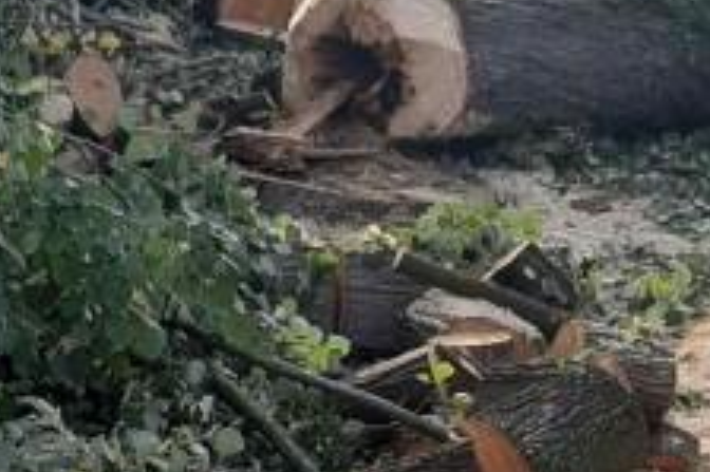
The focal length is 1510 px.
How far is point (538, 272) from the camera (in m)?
5.656
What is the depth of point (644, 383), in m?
4.938
